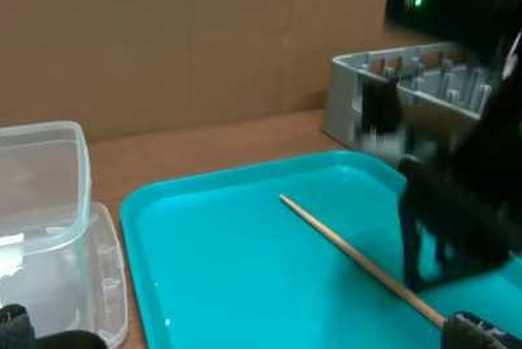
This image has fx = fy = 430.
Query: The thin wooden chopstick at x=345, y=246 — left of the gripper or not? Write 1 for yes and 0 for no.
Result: 0
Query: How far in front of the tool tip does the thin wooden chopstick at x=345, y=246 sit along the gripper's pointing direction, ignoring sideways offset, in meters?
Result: Estimated 0.247 meters.
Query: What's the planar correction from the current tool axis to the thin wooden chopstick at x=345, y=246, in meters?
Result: It's 0.095 meters to the right and 0.152 meters down.
